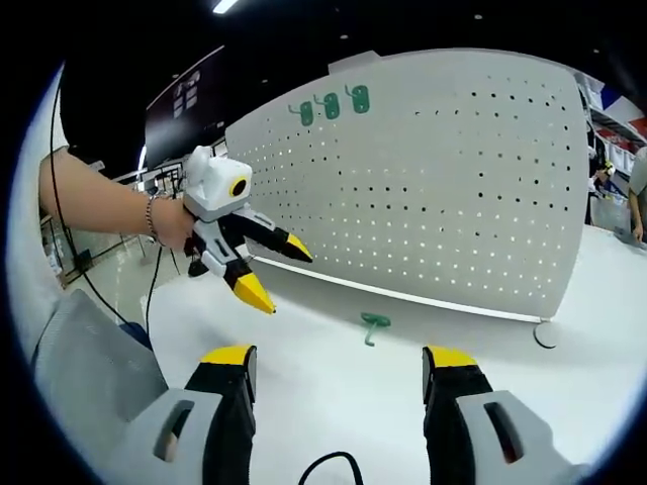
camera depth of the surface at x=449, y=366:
8 centimetres
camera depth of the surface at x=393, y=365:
22 centimetres
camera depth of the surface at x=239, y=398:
6 centimetres
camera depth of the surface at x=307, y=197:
38 centimetres
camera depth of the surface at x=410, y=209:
28 centimetres
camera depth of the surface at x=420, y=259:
30 centimetres
